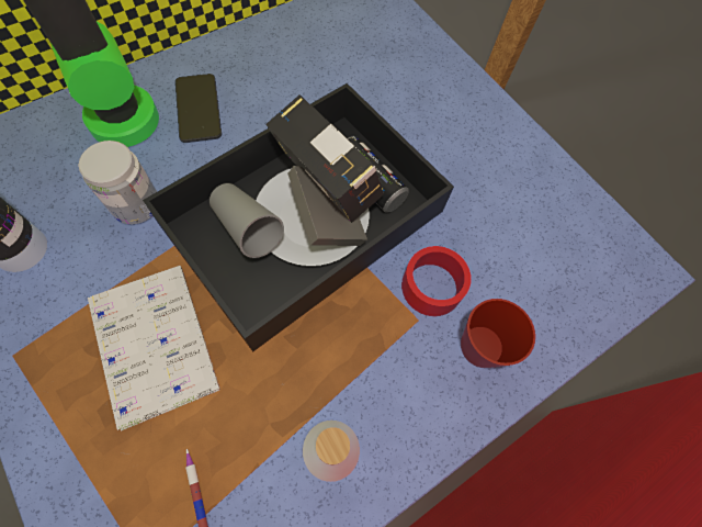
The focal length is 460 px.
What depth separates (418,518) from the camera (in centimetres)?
125.8

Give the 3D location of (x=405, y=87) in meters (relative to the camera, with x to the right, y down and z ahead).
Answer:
(0.104, -0.337, 0.884)

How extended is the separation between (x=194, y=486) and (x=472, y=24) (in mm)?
2145

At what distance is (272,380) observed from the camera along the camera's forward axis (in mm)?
645

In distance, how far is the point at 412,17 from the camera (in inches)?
38.02

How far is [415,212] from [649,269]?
0.406 m

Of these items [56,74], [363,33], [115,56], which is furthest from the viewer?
[363,33]

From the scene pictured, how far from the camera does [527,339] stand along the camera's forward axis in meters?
0.619

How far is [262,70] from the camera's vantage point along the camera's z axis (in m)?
0.882

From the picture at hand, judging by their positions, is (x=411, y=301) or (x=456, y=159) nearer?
(x=411, y=301)

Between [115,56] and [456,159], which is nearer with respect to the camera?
[115,56]

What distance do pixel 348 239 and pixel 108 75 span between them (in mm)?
424

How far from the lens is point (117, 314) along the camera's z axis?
659mm

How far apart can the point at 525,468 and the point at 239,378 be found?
723mm

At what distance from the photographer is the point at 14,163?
76.9 cm

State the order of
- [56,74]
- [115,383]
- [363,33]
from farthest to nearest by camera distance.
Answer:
[363,33] > [56,74] > [115,383]

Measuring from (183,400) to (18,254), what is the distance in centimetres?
32.3

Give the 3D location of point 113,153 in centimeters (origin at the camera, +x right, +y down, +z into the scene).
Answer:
(-33.2, -15.4, 64.6)

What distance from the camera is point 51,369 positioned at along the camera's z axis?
63.5 cm

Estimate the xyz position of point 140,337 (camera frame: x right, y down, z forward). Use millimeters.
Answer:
(-294, 104, 647)

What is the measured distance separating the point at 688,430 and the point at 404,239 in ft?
1.602

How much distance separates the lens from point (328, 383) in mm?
647

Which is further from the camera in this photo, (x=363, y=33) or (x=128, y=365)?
(x=363, y=33)
